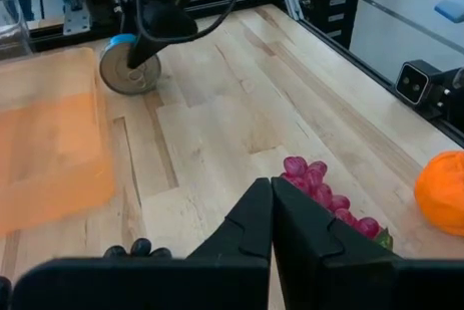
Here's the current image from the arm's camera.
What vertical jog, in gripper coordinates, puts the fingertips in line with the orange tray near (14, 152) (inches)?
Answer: 4.3 inches down.
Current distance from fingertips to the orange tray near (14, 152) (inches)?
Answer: Roughly 16.8 inches.
